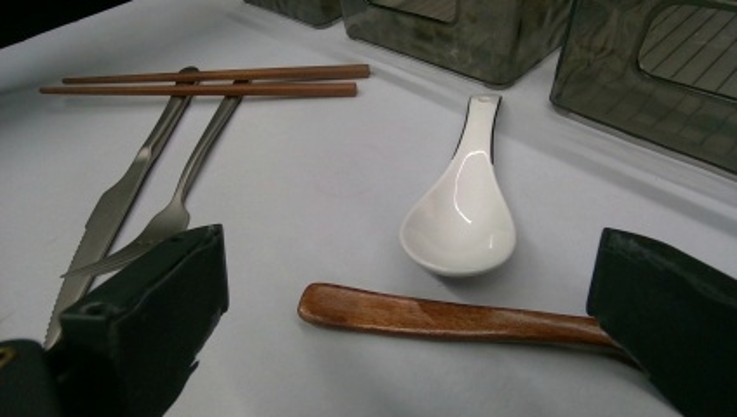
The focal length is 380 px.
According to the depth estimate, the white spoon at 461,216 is 15.2 cm from the camera.
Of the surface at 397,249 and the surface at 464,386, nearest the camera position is the surface at 464,386.
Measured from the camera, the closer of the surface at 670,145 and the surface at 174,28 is the surface at 670,145.
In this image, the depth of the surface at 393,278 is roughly 15.0 cm.
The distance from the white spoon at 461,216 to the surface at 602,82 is 9.5 cm.
